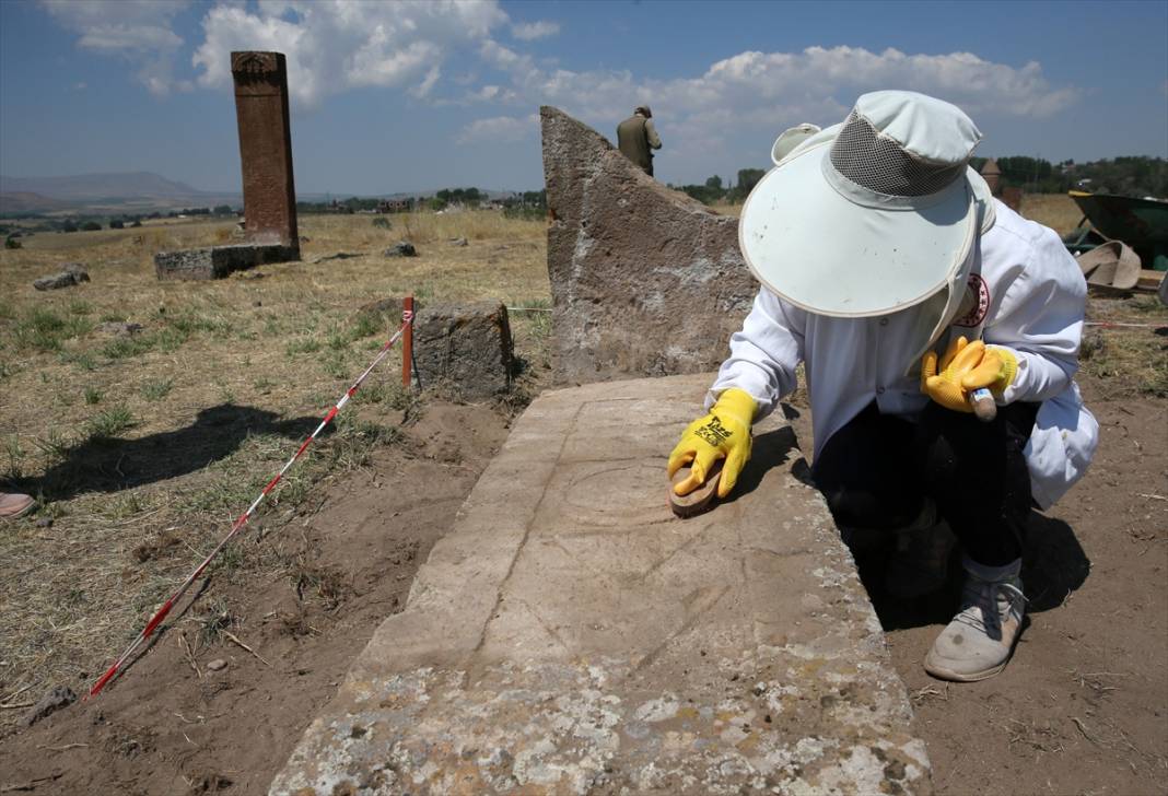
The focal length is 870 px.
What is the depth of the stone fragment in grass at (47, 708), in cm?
214.8
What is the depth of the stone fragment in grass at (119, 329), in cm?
611.7
